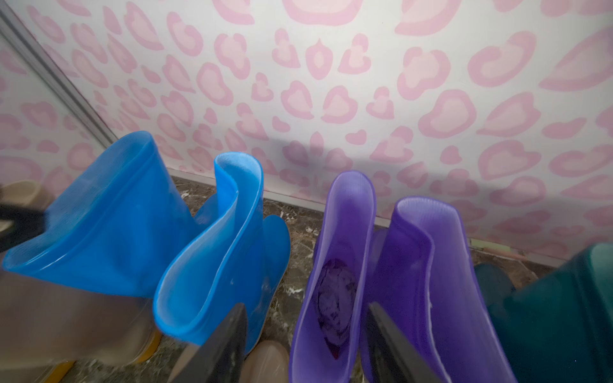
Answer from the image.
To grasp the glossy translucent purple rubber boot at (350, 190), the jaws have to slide right.
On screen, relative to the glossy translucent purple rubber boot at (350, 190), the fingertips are lower.
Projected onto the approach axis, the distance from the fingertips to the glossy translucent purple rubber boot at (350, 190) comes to 0.128 m.
